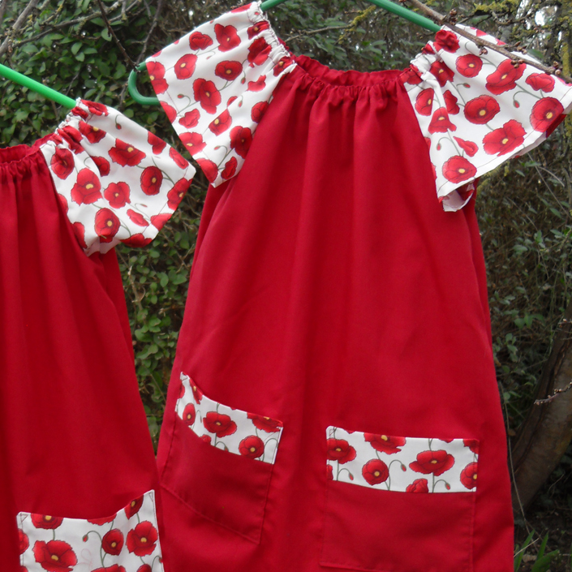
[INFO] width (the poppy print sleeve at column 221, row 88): 6.2 inches
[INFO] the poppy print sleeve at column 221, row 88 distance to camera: 36.4 inches
